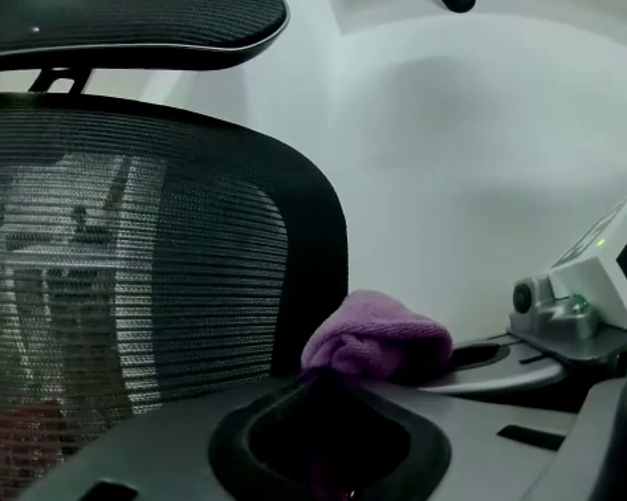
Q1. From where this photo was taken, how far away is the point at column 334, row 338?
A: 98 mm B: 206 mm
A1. A

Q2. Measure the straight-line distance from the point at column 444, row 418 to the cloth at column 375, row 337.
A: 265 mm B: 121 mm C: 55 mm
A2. C

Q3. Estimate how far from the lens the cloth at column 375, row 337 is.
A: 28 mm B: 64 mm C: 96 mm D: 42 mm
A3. C

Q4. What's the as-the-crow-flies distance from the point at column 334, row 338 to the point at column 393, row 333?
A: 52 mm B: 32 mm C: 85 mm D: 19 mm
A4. B

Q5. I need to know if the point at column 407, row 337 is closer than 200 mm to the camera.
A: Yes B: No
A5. A

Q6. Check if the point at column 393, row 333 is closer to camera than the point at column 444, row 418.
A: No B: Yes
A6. A

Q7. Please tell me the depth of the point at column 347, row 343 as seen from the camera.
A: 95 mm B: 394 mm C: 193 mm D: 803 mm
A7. A

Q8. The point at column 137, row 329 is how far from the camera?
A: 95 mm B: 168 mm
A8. A

